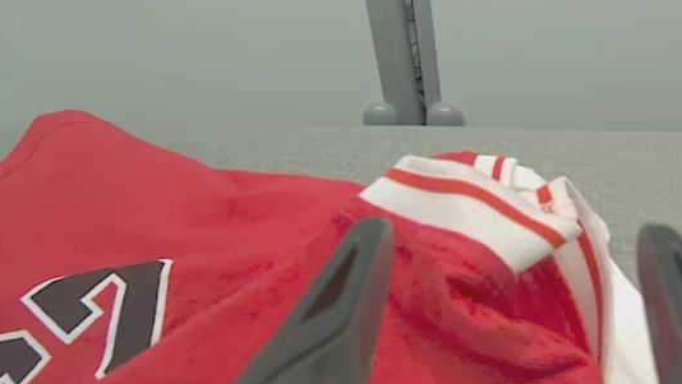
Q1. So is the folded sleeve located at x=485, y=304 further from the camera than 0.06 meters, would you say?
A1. Yes.

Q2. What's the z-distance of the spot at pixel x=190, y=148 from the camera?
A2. 0.424 meters.

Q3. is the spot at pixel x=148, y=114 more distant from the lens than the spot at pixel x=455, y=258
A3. Yes.

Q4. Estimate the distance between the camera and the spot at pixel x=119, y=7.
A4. 0.738 meters.

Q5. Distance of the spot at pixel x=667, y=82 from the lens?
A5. 0.564 meters.

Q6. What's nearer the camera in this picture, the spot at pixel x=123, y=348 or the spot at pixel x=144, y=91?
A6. The spot at pixel x=123, y=348.

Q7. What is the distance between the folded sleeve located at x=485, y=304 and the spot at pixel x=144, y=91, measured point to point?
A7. 0.709 meters.

